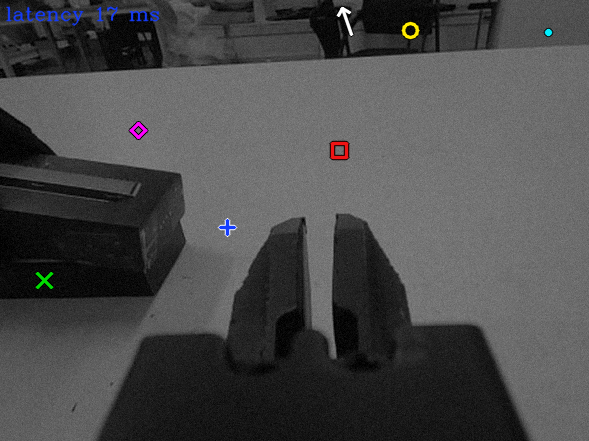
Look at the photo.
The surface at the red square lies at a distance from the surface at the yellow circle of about 82.4 inches.
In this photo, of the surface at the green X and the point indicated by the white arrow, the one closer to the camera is the surface at the green X.
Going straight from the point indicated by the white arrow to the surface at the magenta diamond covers 82.7 inches.
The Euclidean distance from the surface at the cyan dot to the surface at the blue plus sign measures 97.0 inches.
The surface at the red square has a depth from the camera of 13.5 inches.
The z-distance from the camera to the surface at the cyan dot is 80.1 inches.
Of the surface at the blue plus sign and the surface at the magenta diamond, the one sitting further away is the surface at the magenta diamond.
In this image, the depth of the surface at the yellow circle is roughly 83.3 inches.
